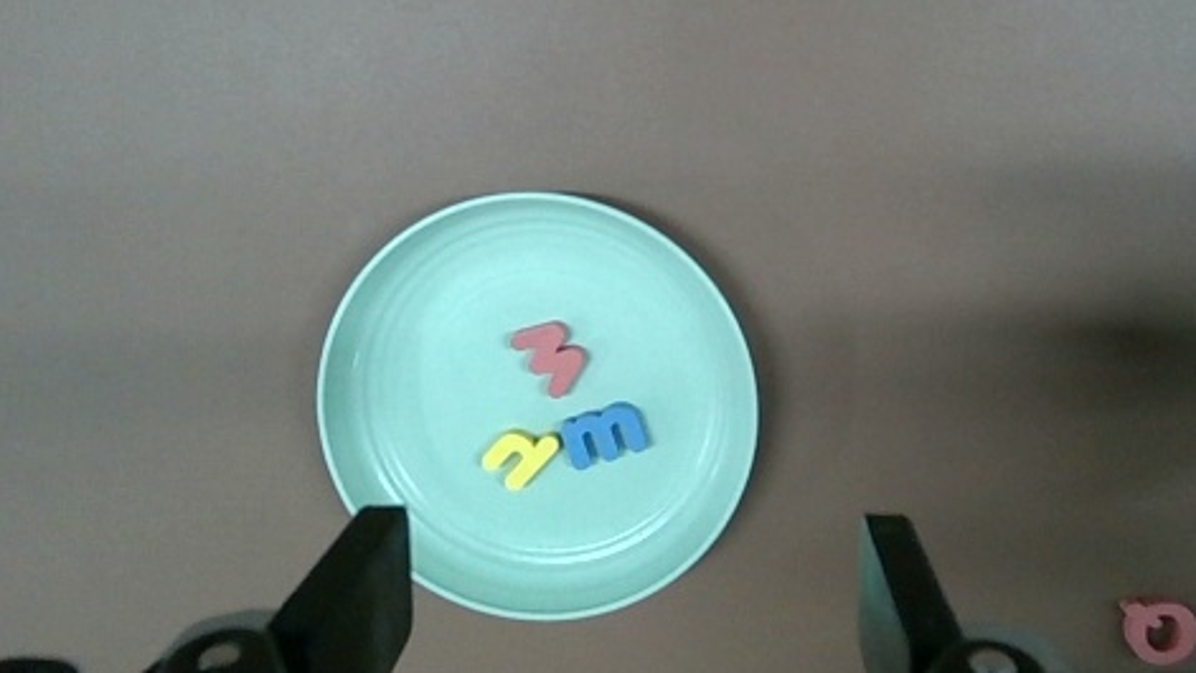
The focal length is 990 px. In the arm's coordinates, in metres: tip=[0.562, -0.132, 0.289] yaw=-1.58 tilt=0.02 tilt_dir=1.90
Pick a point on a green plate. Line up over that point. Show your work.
Green plate: at (425, 374)
Spot straight below the gripper: (683, 286)
Offset right in the image ≈ -0.123 m
Offset up in the image ≈ -0.042 m
Image right, in the arm's axes = (cos(yaw), sin(yaw)) = (cos(-1.58), sin(-1.58)) = (-0.009, -1.000)
Image up, in the arm's axes = (-sin(yaw), cos(yaw)) = (1.000, -0.009)
Move = offset right · image right + offset up · image up = -0.123 · (-0.009, -1.000) + (-0.042) · (1.000, -0.009) = (-0.041, 0.123) m
New position = tip + move = (0.562, -0.132) + (-0.041, 0.123) = (0.521, -0.009) m
Length of the move = √((-0.041)² + 0.123²) = 0.130 m
Lined up already (within 0.02 m)? 0.130 ≥ 0.02, so no
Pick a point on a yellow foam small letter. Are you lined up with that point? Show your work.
Yellow foam small letter: at (531, 450)
Spot straight below the gripper: (683, 286)
Offset right in the image ≈ -0.072 m
Offset up in the image ≈ -0.078 m
Image right, in the arm's axes = (cos(yaw), sin(yaw)) = (cos(-1.58), sin(-1.58)) = (-0.009, -1.000)
Image up, in the arm's axes = (-sin(yaw), cos(yaw)) = (1.000, -0.009)
Move = offset right · image right + offset up · image up = -0.072 · (-0.009, -1.000) + (-0.078) · (1.000, -0.009) = (-0.077, 0.073) m
New position = tip + move = (0.562, -0.132) + (-0.077, 0.073) = (0.485, -0.059) m
Length of the move = √((-0.077)² + 0.073²) = 0.106 m
Lined up (within 0.02 m)? 0.106 ≥ 0.02, so no
